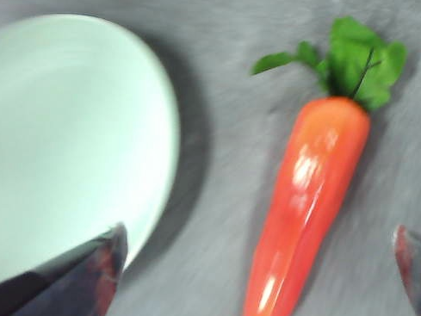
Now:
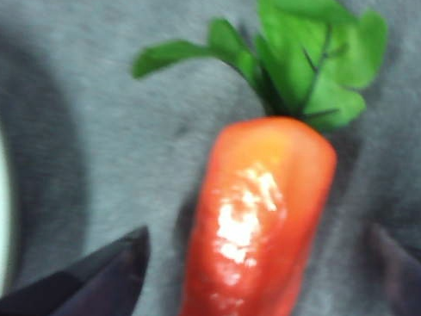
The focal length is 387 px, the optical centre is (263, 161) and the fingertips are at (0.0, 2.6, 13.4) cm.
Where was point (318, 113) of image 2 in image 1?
[362, 99]
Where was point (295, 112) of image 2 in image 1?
[349, 96]
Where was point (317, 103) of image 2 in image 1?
[361, 93]
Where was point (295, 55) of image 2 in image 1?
[350, 64]
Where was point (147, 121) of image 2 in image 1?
[251, 102]
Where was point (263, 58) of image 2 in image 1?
[330, 65]
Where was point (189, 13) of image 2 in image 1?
[284, 37]
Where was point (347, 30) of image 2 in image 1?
[381, 51]
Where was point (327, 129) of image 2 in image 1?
[366, 109]
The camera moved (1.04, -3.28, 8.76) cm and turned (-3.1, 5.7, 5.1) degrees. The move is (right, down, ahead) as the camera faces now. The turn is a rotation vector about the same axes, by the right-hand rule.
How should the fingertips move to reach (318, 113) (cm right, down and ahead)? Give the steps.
Match in image 1: (362, 99)
Lens distortion: small
Corrected for the turn = (362, 99) rotated by (3.1, -5.7, -5.1) degrees = (316, 72)
Shift in y = 72 - 113 = -41 px
Pixels from centre = 72 - 161 = -89 px
Depth = (focal length * move down - pixels from centre * move ahead) / shift = (387 * (-3.28) - (-89) * 8.76) / (-41) = (-1269.36 - (-779.64)) / (-41) = -489.72 / (-41) = 11.9 cm
Right of the camera = (x - centre x) * depth / focal length = (318 - 263) * 11.9 / 387 = 1.7 cm
Down from the camera = (y - centre y) * depth / focal length = (113 - 161) * 11.9 / 387 = -1.5 cm
Offset = (right, down, depth) - fingertips = (1.7, -1.5, 11.9) - (0.0, 2.6, 13.4) = (1.7, -4.1, -1.5) cm
If I closed now, would that point be between the fingertips? no
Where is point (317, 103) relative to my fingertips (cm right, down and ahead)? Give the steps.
Match in image 1: (361, 93)
Lens distortion: small
Corrected for the turn = (361, 93) rotated by (3.1, -5.7, -5.1) degrees = (315, 66)
Shift in y = 66 - 103 = -37 px
Pixels from centre = 66 - 161 = -95 px
Depth = (focal length * move down - pixels from centre * move ahead) / shift = (387 * (-3.28) - (-95) * 8.76) / (-37) = (-1269.36 - (-832.2)) / (-37) = -437.16 / (-37) = 11.8 cm
Right of the camera = (x - centre x) * depth / focal length = (317 - 263) * 11.8 / 387 = 1.6 cm
Down from the camera = (y - centre y) * depth / focal length = (103 - 161) * 11.8 / 387 = -1.8 cm
Offset = (right, down, depth) - fingertips = (1.6, -1.8, 11.8) - (0.0, 2.6, 13.4) = (1.6, -4.4, -1.6) cm
If I closed now, would that point be between the fingertips? no
